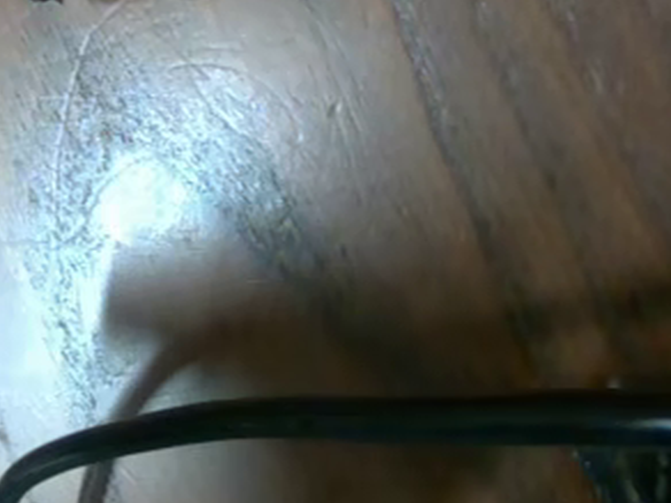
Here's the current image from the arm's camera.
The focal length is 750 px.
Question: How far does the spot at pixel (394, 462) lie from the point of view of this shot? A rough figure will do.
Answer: Depth: 114 millimetres.

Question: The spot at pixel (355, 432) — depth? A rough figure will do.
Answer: The camera is 109 millimetres from the spot at pixel (355, 432).

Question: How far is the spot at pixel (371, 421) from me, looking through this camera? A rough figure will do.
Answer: Depth: 108 millimetres.

